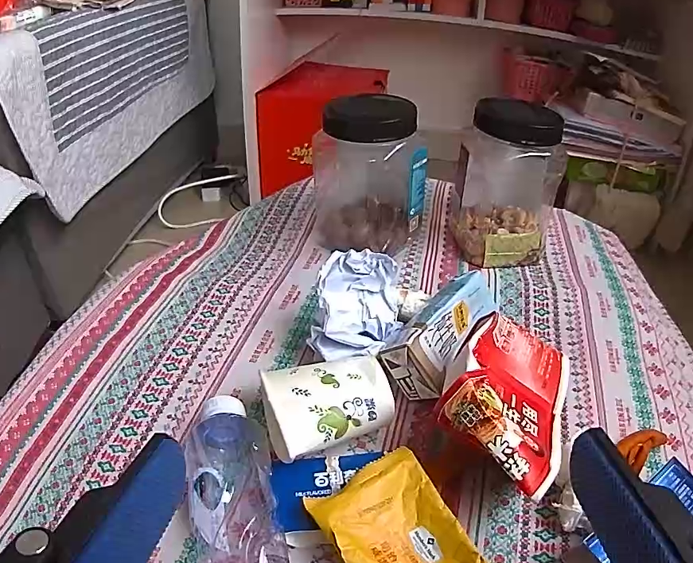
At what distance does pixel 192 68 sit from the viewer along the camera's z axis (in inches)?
42.36

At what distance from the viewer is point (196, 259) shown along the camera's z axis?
0.543 m

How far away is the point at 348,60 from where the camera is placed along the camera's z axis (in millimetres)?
1254

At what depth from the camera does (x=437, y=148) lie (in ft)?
4.524

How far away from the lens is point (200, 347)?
0.417 m

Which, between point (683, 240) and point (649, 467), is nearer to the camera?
point (649, 467)

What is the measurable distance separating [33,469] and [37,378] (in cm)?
10.0

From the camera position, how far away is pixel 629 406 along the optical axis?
1.172ft

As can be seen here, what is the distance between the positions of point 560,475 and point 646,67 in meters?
1.166

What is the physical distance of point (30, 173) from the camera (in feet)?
2.006

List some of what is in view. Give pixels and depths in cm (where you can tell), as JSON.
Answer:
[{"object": "clear bottle", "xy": [241, 533]}, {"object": "patterned table", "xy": [197, 351], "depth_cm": 41.5}, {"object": "yellow pouch", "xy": [416, 553], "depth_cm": 25.4}, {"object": "paper cup", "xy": [325, 406], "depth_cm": 30.5}]

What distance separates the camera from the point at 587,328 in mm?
432

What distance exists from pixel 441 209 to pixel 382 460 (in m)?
0.389

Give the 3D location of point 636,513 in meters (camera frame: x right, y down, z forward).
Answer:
(0.053, 0.042, 0.071)

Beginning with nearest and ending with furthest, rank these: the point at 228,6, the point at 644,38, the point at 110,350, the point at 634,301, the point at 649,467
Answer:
1. the point at 649,467
2. the point at 110,350
3. the point at 634,301
4. the point at 644,38
5. the point at 228,6

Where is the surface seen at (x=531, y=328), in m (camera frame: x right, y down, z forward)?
(0.177, 0.044, 0.443)

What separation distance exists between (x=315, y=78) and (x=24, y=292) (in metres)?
0.798

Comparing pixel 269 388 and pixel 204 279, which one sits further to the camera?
pixel 204 279
